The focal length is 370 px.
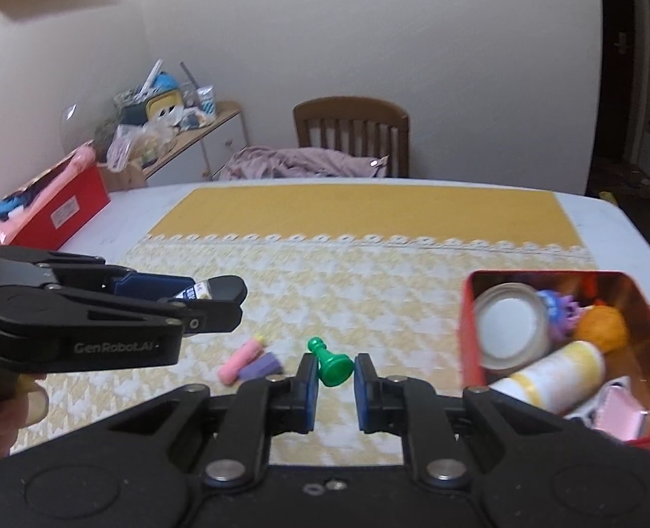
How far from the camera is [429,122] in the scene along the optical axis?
1.171 metres

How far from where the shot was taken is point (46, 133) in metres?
0.753

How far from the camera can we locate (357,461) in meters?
0.254

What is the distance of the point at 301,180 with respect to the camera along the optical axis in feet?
2.212

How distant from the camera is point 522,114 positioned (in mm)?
1065

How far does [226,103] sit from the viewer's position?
1252 mm

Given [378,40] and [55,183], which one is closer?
[55,183]

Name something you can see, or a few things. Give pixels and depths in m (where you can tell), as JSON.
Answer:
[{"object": "red tin", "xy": [466, 334]}, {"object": "pink stick", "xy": [240, 361], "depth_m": 0.334}, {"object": "counter", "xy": [614, 238], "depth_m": 0.424}, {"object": "orange ball", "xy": [602, 328], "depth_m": 0.245}, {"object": "white jar", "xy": [511, 328], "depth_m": 0.274}, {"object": "yellow-banded bottle", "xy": [552, 375], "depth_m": 0.226}]

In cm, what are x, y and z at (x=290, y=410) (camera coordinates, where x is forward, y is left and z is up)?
(9.0, 0.9, -3.7)

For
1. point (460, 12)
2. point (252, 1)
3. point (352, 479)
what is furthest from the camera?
point (252, 1)

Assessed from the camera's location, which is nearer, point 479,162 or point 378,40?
point 378,40

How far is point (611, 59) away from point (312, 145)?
2491 millimetres

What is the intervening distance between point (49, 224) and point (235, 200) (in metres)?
0.403

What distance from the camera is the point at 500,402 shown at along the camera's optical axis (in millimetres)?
79

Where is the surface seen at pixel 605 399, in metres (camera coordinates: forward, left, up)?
(0.217, -0.218, -0.104)

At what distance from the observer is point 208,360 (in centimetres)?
35.6

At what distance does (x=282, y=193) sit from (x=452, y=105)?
0.798 meters

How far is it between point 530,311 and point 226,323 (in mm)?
231
